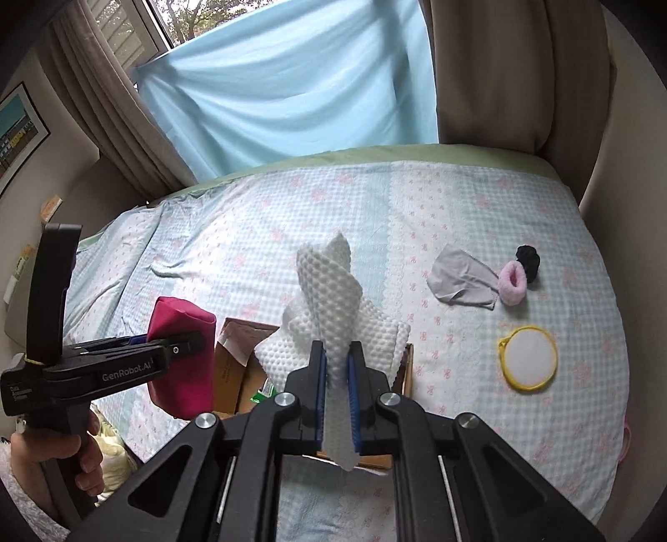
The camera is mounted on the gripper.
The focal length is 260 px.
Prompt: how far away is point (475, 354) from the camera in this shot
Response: 37.0cm.

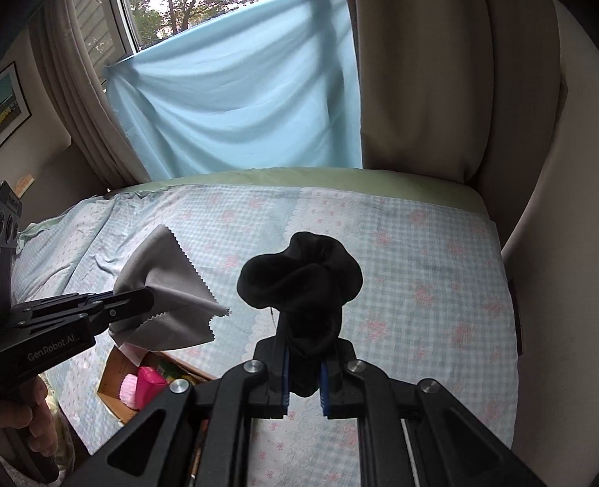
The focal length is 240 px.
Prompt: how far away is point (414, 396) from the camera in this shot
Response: 6.0cm.

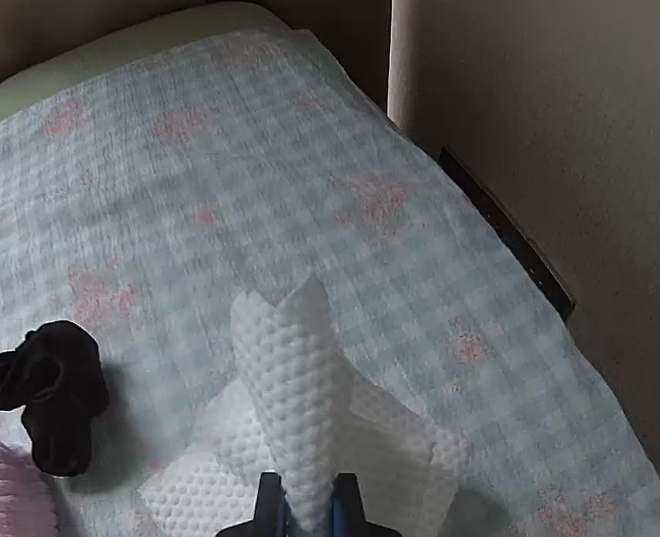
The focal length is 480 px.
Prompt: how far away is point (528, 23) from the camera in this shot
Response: 36.0cm.

